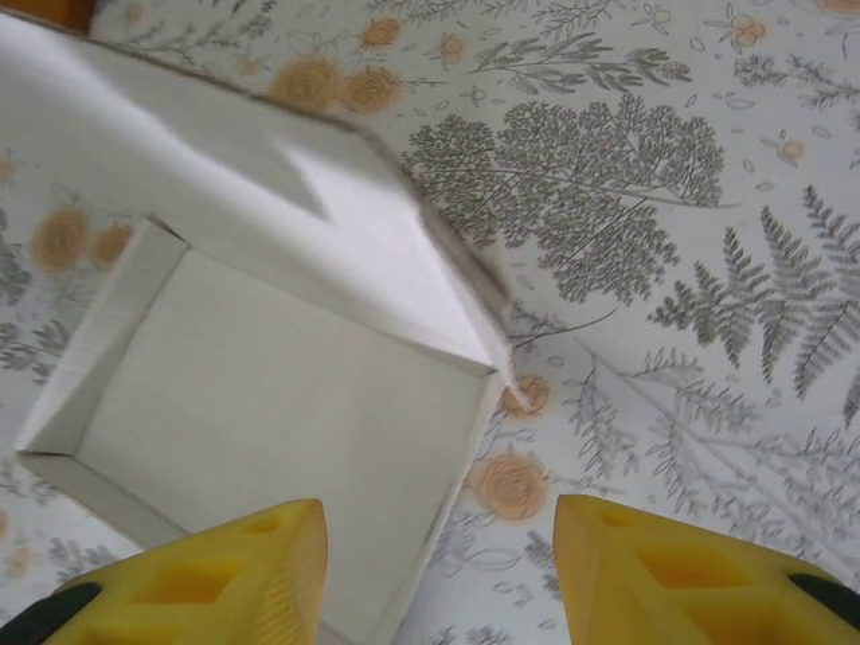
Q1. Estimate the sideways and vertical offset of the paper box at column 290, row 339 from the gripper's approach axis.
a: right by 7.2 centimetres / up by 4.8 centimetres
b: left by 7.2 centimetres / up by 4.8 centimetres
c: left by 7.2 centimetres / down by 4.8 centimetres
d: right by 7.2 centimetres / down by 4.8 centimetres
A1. c

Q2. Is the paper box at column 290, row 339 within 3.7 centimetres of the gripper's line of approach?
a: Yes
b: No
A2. b

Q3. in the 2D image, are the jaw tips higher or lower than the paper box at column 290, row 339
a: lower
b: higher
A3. a

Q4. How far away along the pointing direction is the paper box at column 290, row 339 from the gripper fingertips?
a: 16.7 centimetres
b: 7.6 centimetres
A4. a

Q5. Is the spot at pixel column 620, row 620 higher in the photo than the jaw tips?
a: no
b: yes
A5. a

